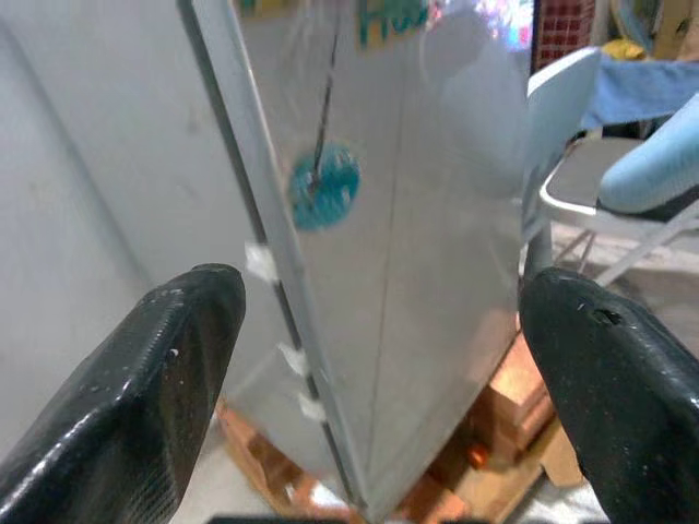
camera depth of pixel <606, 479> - 7 cm.
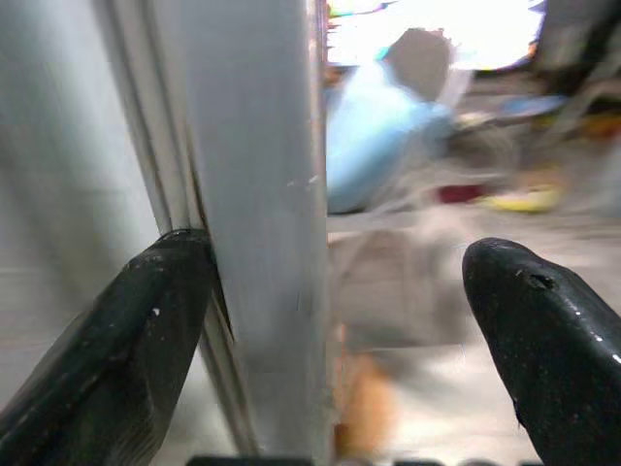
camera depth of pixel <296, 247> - 9 cm.
